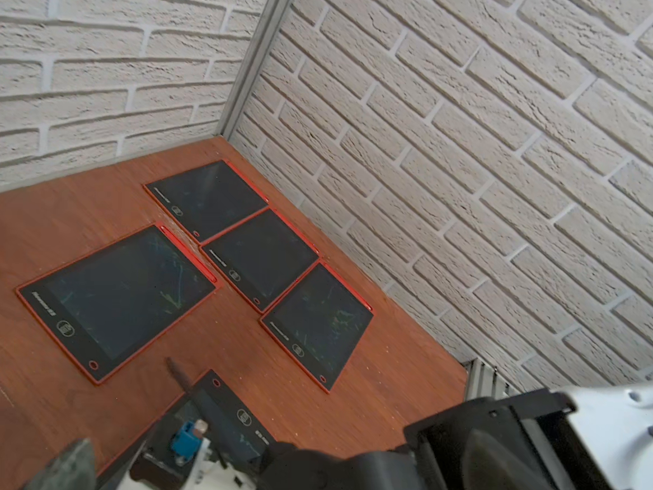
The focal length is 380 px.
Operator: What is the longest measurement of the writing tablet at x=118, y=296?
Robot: approximately 0.210 metres
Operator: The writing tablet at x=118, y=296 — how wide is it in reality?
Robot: approximately 0.138 metres
